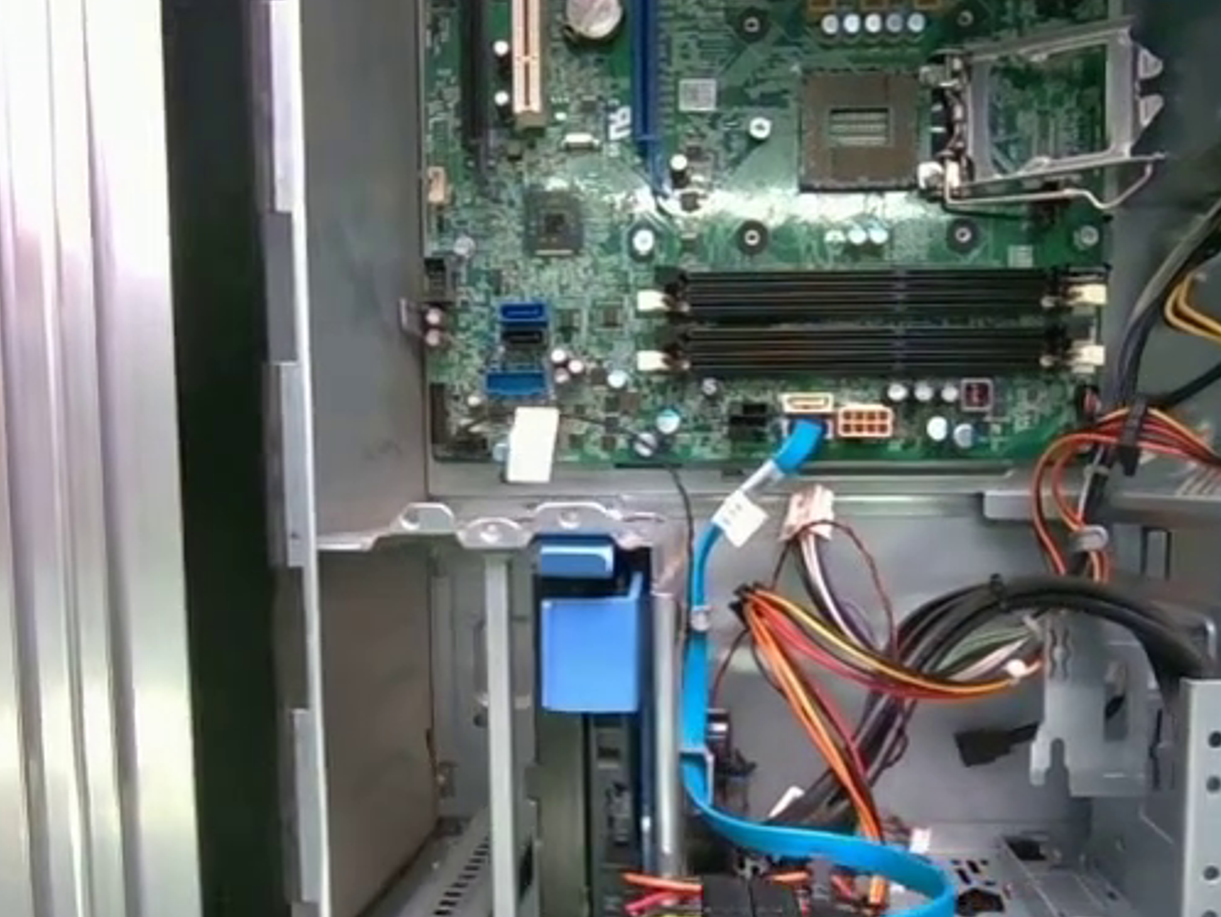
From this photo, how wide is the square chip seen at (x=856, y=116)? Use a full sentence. From the image, the width of the square chip seen at (x=856, y=116) is estimated at 0.04 m.
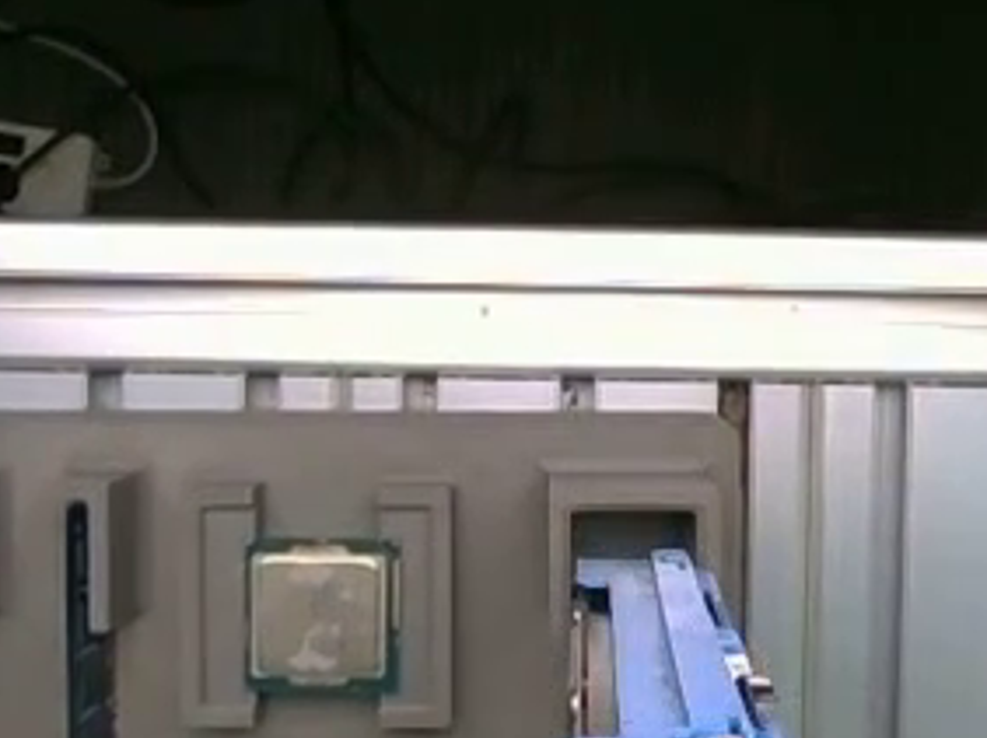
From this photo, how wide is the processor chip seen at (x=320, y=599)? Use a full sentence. From the image, the width of the processor chip seen at (x=320, y=599) is estimated at 0.03 m.
